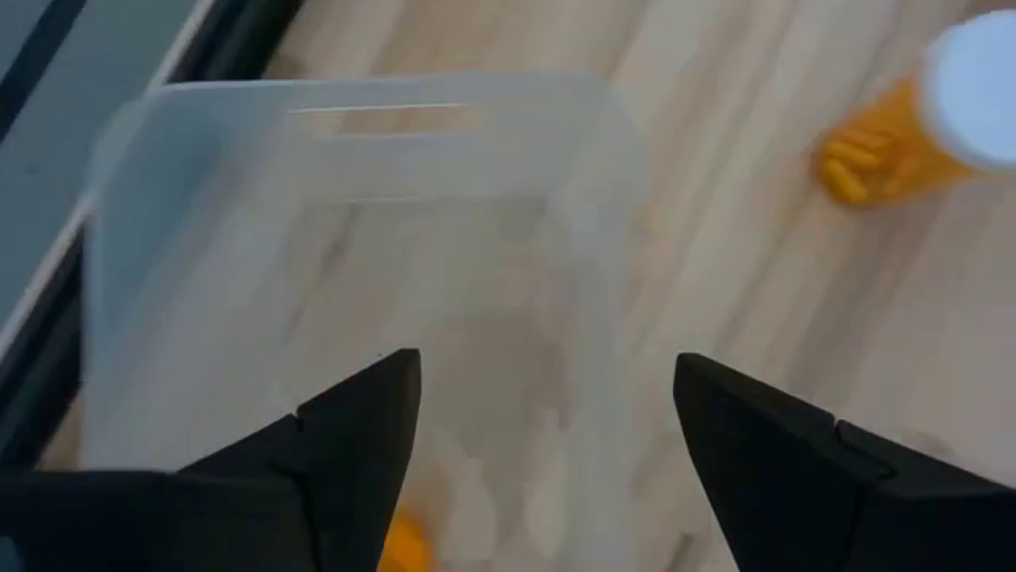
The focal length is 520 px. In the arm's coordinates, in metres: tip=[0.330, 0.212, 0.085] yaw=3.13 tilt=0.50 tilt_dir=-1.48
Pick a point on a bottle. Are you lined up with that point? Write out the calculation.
Bottle: pixel (929, 137)
Where the gripper would land: (552, 374)
Error right in the image ≈ 0.108 m
Error up in the image ≈ 0.068 m
Image right, in the arm's axes = (cos(yaw), sin(yaw)) = (cos(3.13), sin(3.13)) = (-1.000, 0.012)
Image up, in the arm's axes = (-sin(yaw), cos(yaw)) = (-0.012, -1.000)
Move = error right × image right + error up × image up = 0.108 × (-1.000, 0.012) + 0.068 × (-0.012, -1.000) = (-0.109, -0.067) m
New position = tip + move = (0.330, 0.212) + (-0.109, -0.067) = (0.221, 0.145) m
Distance to move = √((-0.109)² + (-0.067)²) = 0.128 m
Lined up (within 0.02 m)? 0.128 ≥ 0.02, so no
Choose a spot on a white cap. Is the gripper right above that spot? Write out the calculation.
White cap: pixel (969, 81)
Where the gripper would land: (552, 374)
Error right in the image ≈ 0.115 m
Error up in the image ≈ 0.080 m
Image right, in the arm's axes = (cos(yaw), sin(yaw)) = (cos(3.13), sin(3.13)) = (-1.000, 0.012)
Image up, in the arm's axes = (-sin(yaw), cos(yaw)) = (-0.012, -1.000)
Move = error right × image right + error up × image up = 0.115 × (-1.000, 0.012) + 0.080 × (-0.012, -1.000) = (-0.116, -0.079) m
New position = tip + move = (0.330, 0.212) + (-0.116, -0.079) = (0.214, 0.133) m
Distance to move = √((-0.116)² + (-0.079)²) = 0.140 m
Lined up (within 0.02 m)? 0.140 ≥ 0.02, so no
